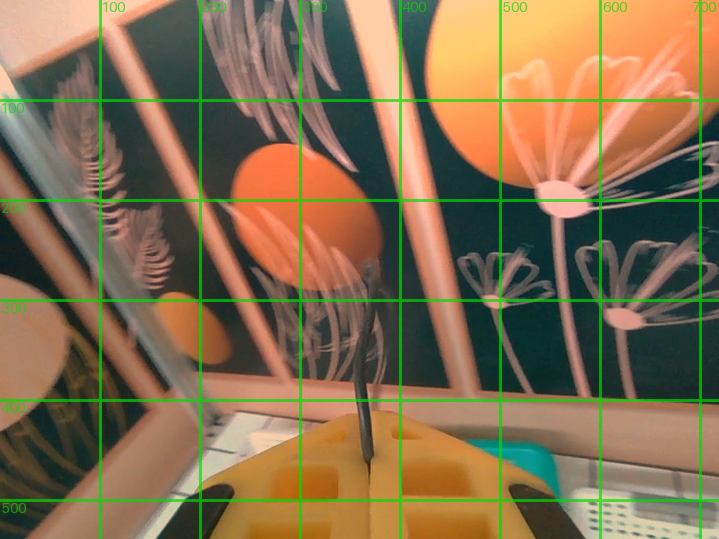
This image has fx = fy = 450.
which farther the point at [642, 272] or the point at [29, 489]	point at [29, 489]
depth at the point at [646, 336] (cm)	52.5
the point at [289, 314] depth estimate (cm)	74.1
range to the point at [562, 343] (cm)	57.3
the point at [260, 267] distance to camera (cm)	70.7
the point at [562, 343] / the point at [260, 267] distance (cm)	45.3
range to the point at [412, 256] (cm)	58.7
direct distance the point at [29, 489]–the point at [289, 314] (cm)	49.3
